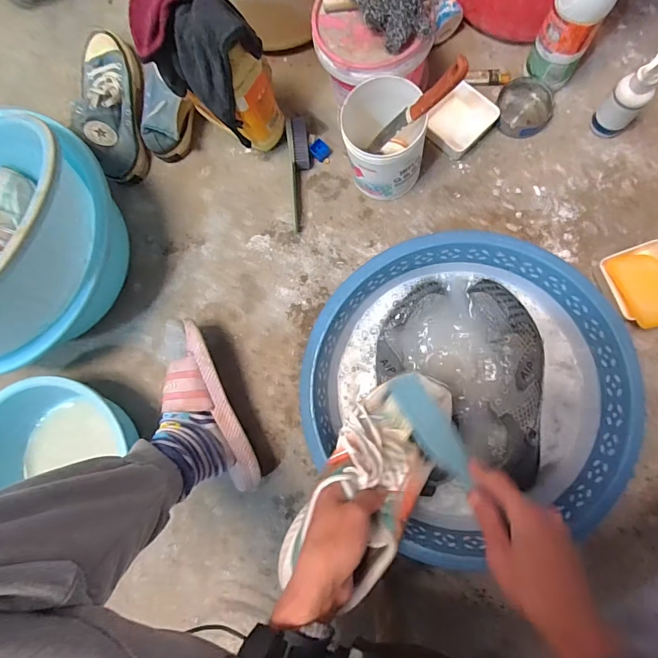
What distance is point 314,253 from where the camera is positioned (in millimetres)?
629

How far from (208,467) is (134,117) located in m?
0.560

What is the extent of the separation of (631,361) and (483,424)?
17.2 cm

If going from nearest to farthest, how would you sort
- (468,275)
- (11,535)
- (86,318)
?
(11,535)
(468,275)
(86,318)

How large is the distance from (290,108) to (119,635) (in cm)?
67.8

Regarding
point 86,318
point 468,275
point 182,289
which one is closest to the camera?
point 468,275

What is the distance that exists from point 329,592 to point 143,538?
0.204 meters

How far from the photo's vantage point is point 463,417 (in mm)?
515

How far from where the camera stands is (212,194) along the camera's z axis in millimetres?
665

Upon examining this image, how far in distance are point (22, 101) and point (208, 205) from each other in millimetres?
426

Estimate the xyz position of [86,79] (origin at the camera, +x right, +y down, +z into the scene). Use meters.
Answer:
(-0.409, -0.422, 0.698)

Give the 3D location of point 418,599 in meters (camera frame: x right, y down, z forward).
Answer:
(0.118, 0.353, 0.550)

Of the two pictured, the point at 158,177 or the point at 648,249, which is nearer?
the point at 648,249

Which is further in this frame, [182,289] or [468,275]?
[182,289]

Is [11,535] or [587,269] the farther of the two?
[587,269]

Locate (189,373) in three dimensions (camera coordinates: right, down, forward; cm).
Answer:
(-18.0, 5.7, 54.2)

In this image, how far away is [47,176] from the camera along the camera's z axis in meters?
0.475

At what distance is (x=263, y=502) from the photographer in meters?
0.613

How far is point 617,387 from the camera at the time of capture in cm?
44.5

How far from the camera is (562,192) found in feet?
1.926

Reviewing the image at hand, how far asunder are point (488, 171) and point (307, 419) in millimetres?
448

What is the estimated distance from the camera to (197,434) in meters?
0.546

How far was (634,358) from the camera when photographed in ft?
1.394
